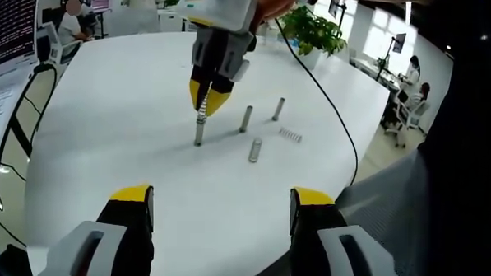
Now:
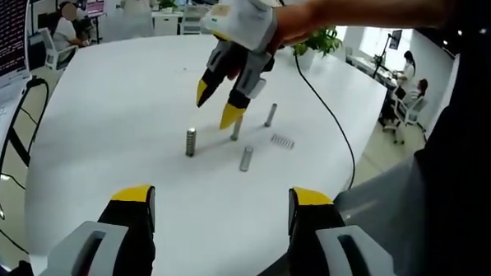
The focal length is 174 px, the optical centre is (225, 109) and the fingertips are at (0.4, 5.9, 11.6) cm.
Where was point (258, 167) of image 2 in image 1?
[265, 160]
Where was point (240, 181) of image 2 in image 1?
[248, 173]
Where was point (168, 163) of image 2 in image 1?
[171, 155]
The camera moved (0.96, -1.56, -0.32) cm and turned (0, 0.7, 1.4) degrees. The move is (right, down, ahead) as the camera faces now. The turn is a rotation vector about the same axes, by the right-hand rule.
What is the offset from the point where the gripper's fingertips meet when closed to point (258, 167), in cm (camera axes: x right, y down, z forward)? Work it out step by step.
In image 1: (265, 160)
Lens distortion: small
Without the rotation = (265, 160) rotated by (0, -0.7, -1.4) degrees = (264, 159)
Shift in y = 159 - 167 = -8 px, too small to triangulate
Depth ≈ 29.8 cm
Right of the camera ≈ 6.1 cm
Down from the camera ≈ 10.4 cm
Offset = (right, down, depth) - fingertips = (6.1, 10.4, 29.8) - (0.4, 5.9, 11.6) = (5.7, 4.5, 18.2) cm
Between the fingers? no
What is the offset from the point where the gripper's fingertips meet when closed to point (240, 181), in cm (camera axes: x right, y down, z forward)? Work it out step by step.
In image 1: (248, 173)
Lens distortion: small
Without the rotation = (248, 173) rotated by (0, -0.7, -1.4) degrees = (247, 172)
Shift in y = 172 - 181 = -9 px, too small to triangulate
Depth ≈ 26.8 cm
Right of the camera ≈ 2.5 cm
Down from the camera ≈ 11.7 cm
Offset = (right, down, depth) - fingertips = (2.5, 11.7, 26.8) - (0.4, 5.9, 11.6) = (2.1, 5.8, 15.2) cm
Between the fingers? no
